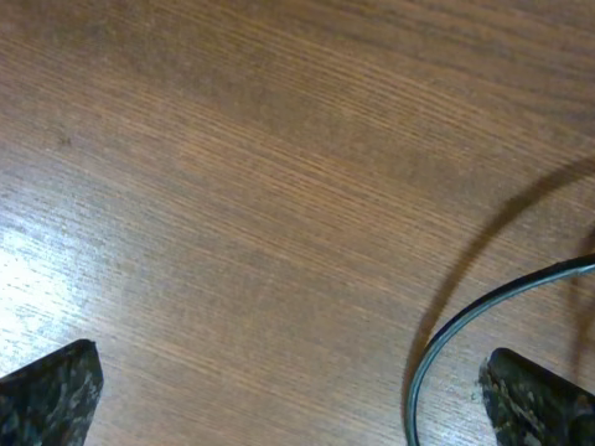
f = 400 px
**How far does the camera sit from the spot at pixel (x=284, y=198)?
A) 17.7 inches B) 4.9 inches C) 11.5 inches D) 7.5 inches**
D

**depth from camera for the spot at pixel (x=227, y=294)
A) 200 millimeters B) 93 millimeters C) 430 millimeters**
A

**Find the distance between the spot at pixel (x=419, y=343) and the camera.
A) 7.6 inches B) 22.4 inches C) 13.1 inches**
A

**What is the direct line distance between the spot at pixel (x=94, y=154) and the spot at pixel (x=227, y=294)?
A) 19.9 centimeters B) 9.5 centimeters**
B

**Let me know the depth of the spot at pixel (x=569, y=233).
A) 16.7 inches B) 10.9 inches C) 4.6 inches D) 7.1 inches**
D

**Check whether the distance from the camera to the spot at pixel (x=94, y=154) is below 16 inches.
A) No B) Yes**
B

